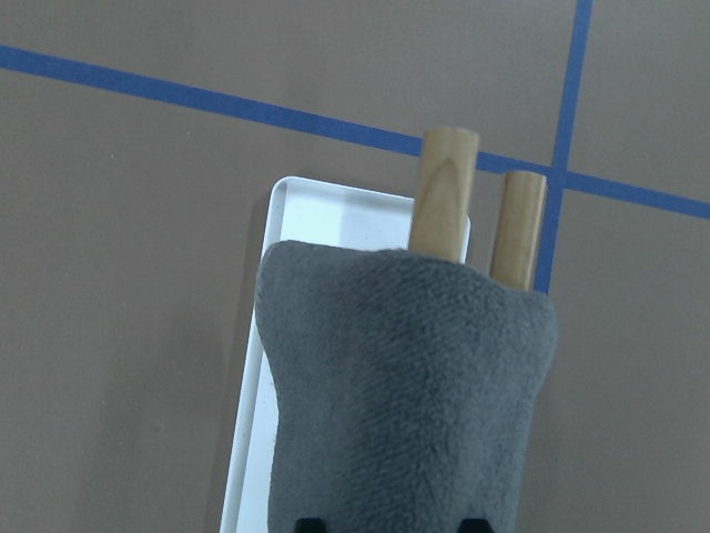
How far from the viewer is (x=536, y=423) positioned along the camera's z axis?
0.299 metres

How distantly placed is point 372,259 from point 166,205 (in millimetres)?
152

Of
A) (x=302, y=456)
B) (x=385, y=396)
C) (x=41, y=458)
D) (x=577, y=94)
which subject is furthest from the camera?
(x=577, y=94)

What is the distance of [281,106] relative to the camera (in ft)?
0.842

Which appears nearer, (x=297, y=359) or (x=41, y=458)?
(x=297, y=359)

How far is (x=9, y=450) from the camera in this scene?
0.766ft

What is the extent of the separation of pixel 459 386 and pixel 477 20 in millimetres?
232

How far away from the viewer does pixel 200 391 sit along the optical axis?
25.3 centimetres

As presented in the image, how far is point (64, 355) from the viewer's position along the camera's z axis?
23.7 centimetres

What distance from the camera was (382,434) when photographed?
120mm

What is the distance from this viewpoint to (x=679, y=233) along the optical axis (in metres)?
0.319

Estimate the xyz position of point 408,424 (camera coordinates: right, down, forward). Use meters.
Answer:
(0.012, 0.036, 0.118)

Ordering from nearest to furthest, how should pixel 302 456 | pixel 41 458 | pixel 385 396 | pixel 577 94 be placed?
pixel 385 396
pixel 302 456
pixel 41 458
pixel 577 94

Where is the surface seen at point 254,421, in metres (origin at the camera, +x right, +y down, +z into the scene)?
(-0.050, 0.076, 0.257)

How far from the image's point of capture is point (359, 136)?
0.267 metres

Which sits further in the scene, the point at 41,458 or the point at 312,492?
the point at 41,458

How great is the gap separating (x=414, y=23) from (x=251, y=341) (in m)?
0.185

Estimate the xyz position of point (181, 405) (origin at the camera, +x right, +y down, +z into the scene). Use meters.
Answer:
(-0.085, 0.066, 0.251)

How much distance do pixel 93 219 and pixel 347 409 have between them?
173 mm

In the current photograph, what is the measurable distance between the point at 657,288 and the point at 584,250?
5.8 cm

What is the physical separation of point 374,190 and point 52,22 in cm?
16.6

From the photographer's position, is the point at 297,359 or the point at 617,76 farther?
the point at 617,76

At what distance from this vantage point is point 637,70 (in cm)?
30.6
